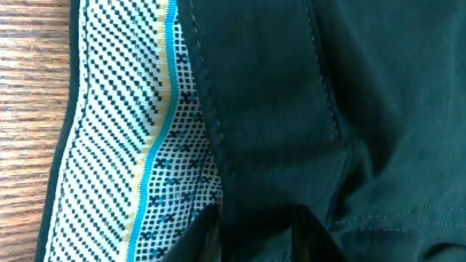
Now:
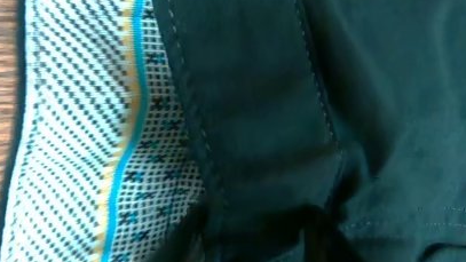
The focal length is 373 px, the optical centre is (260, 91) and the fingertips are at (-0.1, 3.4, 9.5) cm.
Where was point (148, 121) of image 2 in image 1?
[177, 113]
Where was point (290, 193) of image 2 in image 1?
[297, 185]
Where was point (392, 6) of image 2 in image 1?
[400, 15]
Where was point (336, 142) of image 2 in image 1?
[341, 140]
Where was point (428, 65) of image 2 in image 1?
[435, 71]
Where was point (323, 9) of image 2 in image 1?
[332, 17]
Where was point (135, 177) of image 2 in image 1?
[164, 164]
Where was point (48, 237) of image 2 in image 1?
[89, 213]
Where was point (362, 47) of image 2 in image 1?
[371, 53]
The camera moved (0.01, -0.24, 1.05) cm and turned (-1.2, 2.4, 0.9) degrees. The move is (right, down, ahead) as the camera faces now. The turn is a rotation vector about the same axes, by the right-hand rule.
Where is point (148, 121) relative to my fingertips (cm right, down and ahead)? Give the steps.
In image 1: (177, 113)
Lens distortion: small
Without the rotation = (177, 113) rotated by (1.2, -2.4, -0.9) degrees = (161, 107)
Disparity in y = 107 - 121 = -14 px
Pixels from centre = 107 - 91 = 16 px
Depth = (focal length · move down - pixels from centre · move ahead) / disparity = (373 · (-0.24) - 16 · 1.05) / (-14) = (-89.52 - 16.8) / (-14) = -106.32 / (-14) = 7.6 cm
Right of the camera = (x - centre x) · depth / focal length = (148 - 260) · 7.6 / 373 = -2.3 cm
Down from the camera = (y - centre y) · depth / focal length = (121 - 91) · 7.6 / 373 = 0.6 cm
From the fingertips = (right, down, depth) - fingertips = (-2.3, 0.6, 7.6) - (-0.1, 3.4, 9.5) = (-2.2, -2.8, -1.9) cm
Between the fingers? no
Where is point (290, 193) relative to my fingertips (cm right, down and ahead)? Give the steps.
In image 1: (297, 185)
Lens distortion: small
Without the rotation = (297, 185) rotated by (1.2, -2.4, -0.9) degrees = (283, 176)
Disparity in y = 176 - 193 = -17 px
Pixels from centre = 176 - 91 = 85 px
Depth = (focal length · move down - pixels from centre · move ahead) / disparity = (373 · (-0.24) - 85 · 1.05) / (-17) = (-89.52 - 89.25) / (-17) = -178.77 / (-17) = 10.5 cm
Right of the camera = (x - centre x) · depth / focal length = (290 - 260) · 10.5 / 373 = 0.8 cm
Down from the camera = (y - centre y) · depth / focal length = (193 - 91) · 10.5 / 373 = 2.9 cm
From the fingertips = (right, down, depth) - fingertips = (0.8, 2.9, 10.5) - (-0.1, 3.4, 9.5) = (0.9, -0.5, 1.0) cm
Between the fingers? maybe
